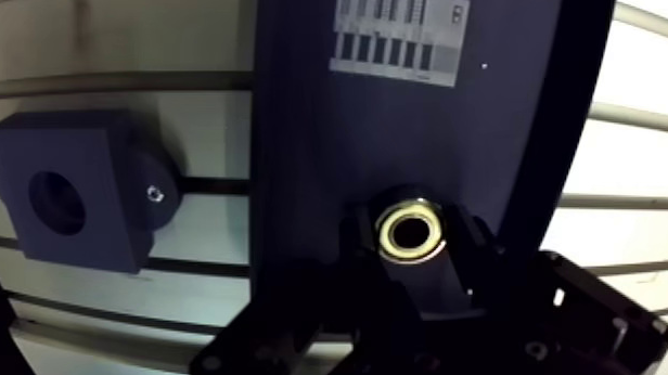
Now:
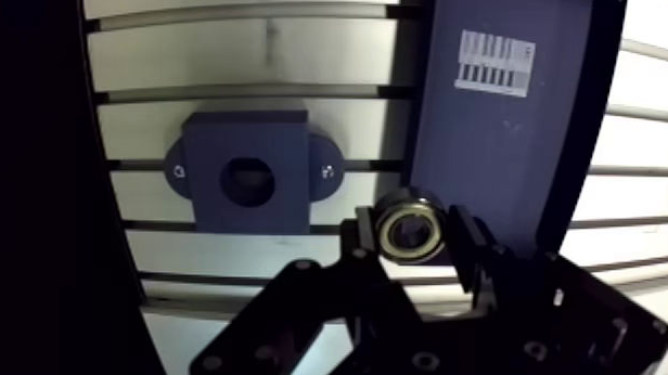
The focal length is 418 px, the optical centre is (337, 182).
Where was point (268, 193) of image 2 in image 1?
[83, 218]
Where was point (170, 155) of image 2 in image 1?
out of view
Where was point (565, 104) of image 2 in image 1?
[523, 100]
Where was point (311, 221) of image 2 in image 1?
[154, 253]
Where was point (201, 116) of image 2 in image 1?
[14, 118]
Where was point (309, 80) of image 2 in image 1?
[127, 67]
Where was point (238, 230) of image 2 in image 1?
[62, 260]
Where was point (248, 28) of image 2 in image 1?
[58, 2]
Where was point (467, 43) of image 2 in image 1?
[348, 0]
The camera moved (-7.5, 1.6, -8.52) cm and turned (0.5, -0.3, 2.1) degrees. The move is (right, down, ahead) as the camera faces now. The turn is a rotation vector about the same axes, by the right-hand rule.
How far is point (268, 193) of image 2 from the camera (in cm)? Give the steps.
In image 1: (83, 218)
Lens distortion: too large to triangulate
Estimated depth: about 25.7 cm
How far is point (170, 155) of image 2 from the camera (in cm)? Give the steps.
In image 1: out of view, so can't triangulate
Estimated depth: about 25.4 cm
